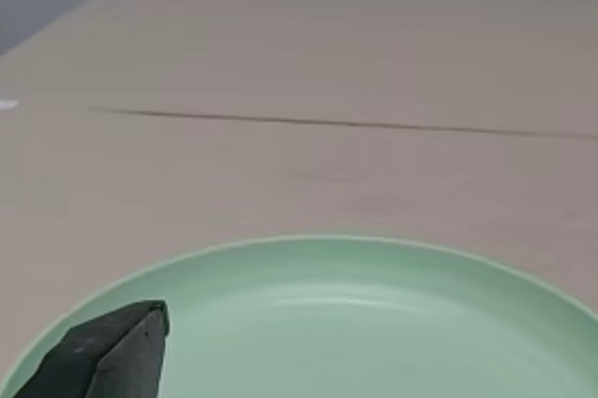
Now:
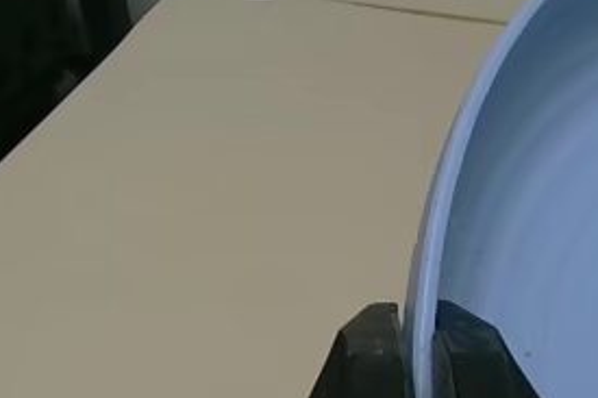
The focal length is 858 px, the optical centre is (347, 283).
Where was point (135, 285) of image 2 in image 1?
out of view
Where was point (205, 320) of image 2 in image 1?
out of view
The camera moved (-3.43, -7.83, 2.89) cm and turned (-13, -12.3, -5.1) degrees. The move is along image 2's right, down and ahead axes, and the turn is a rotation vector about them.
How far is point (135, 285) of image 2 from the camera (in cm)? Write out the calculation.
Match in image 1: out of view, so can't triangulate
Estimated depth ≈ 31.8 cm
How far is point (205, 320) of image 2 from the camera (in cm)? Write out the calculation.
Match in image 1: out of view, so can't triangulate
Estimated depth ≈ 30.4 cm
